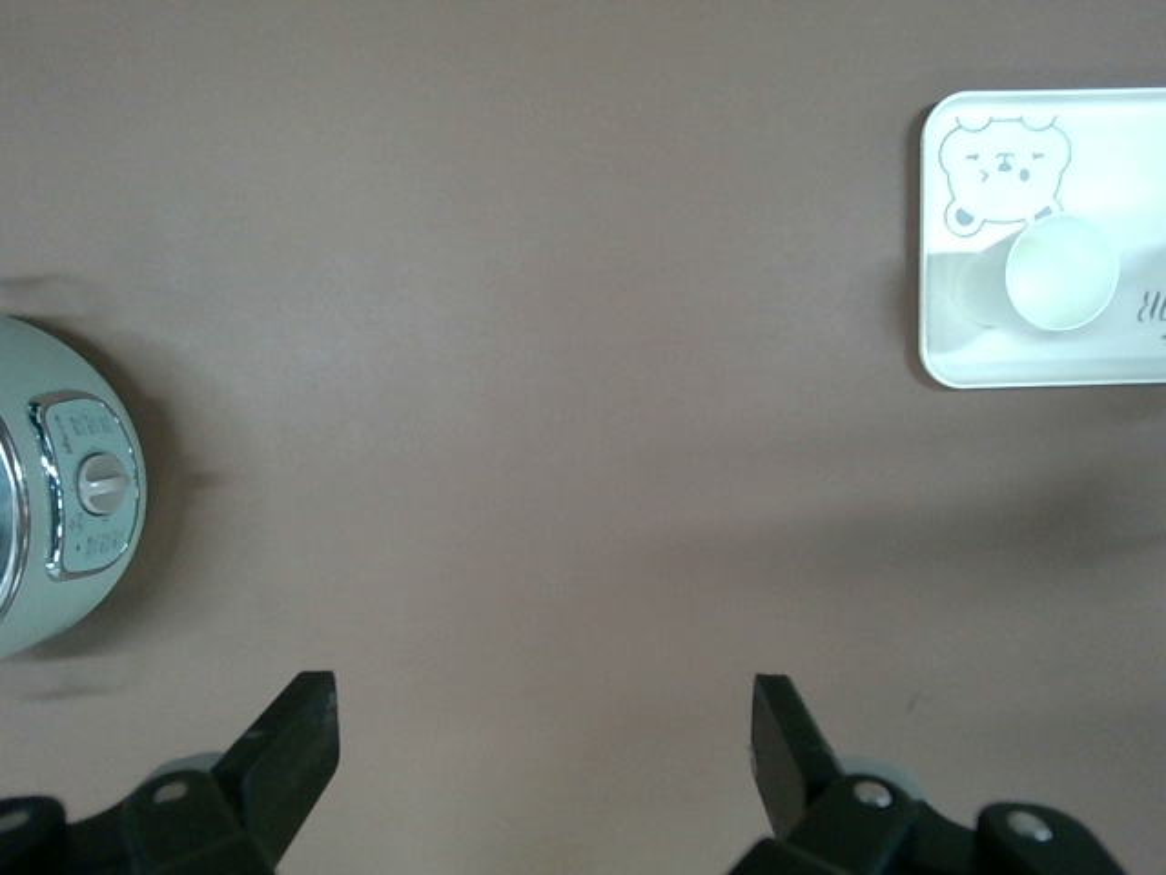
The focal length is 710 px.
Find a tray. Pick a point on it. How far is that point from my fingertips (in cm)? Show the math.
Where the fingertips would meet: at (544, 712), depth ≈ 16.4 cm
Tray: at (1013, 159), depth ≈ 53.8 cm
Forward = object depth - fingertip depth = 53.8 - 16.4 = 37.4 cm
Right of the fingertips ≈ 33.7 cm
Down from the fingertips ≈ -28.2 cm
Straight-line distance = √(forward² + right² + down²) = √(37.4² + 33.7² + (-28.2)²) = 57.7 cm
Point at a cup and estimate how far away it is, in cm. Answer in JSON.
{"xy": [1046, 277], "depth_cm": 48.8}
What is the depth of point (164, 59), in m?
0.515
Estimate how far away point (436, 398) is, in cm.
54.2
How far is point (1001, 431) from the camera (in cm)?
55.8
